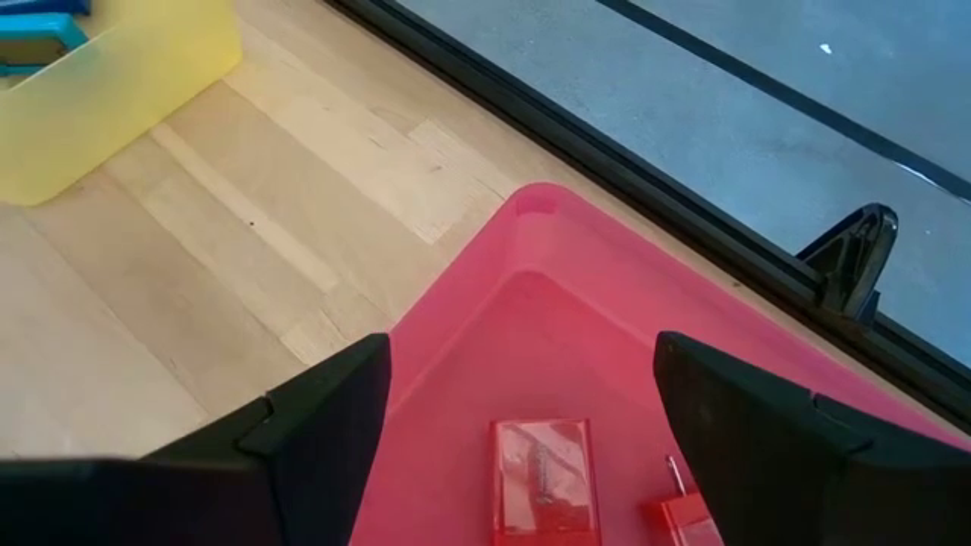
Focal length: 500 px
[request] If we want the gripper closer to the yellow tray at pixel (160, 50), do we nudge it right or left?
[reply] left
[request] Which direction, right or left, takes the gripper farther from the metal prong at pixel (678, 486)?
[reply] left
